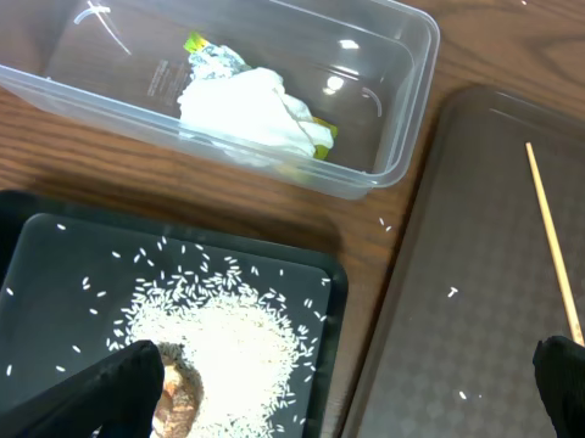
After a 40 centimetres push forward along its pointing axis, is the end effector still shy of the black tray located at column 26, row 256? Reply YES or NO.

NO

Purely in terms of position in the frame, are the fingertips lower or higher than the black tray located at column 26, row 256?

lower

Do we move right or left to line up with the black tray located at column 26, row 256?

left

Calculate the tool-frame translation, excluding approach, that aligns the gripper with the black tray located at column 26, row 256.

left by 25.4 centimetres and down by 8.9 centimetres

